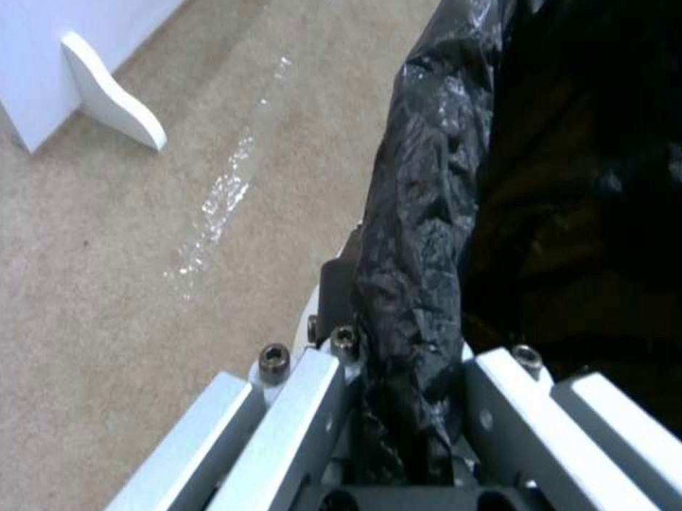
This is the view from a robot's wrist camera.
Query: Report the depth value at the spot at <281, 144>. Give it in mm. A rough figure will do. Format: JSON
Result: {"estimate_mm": 643}
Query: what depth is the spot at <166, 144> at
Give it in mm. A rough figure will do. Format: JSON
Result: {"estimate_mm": 597}
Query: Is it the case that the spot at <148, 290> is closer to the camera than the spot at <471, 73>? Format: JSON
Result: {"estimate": false}
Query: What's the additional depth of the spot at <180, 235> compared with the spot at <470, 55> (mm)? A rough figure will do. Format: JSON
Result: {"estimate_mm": 417}
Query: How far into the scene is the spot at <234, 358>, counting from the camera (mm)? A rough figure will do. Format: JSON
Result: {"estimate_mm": 467}
